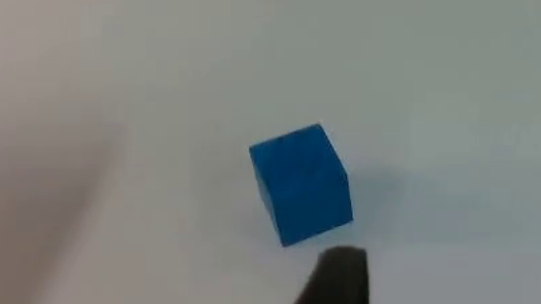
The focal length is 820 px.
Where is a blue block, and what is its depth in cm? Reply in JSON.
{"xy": [303, 180], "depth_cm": 49.9}
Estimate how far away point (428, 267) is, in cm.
50.8
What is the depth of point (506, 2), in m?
0.695
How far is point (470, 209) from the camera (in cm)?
53.8
